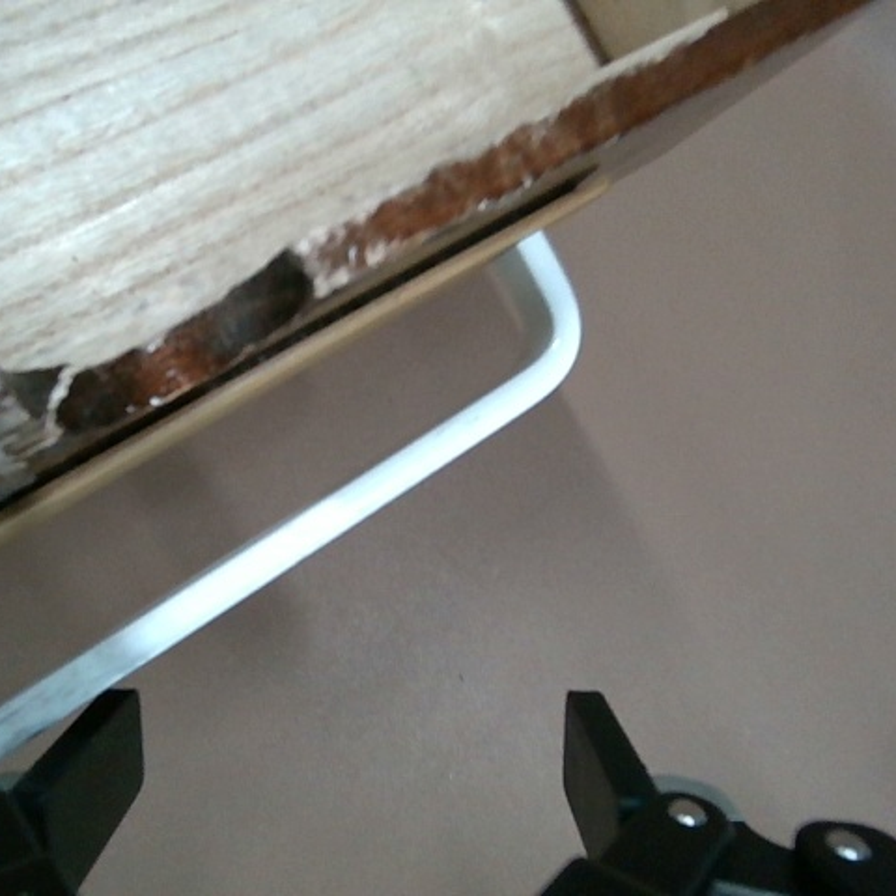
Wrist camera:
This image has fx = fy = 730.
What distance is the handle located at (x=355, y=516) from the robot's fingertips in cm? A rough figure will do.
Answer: 6
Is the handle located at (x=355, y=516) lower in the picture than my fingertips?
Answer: no
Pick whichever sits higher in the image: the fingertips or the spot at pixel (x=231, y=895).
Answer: the fingertips
